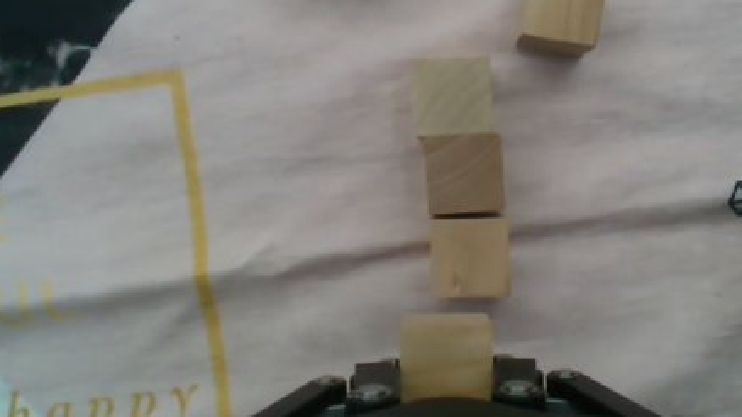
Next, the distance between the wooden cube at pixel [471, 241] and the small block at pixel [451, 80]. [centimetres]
6.2 centimetres
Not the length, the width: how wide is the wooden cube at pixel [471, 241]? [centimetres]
2.9 centimetres
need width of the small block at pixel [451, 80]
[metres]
0.030 metres
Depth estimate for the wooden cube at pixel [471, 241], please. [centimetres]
29.1 centimetres
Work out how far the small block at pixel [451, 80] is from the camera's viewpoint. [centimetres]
29.1 centimetres
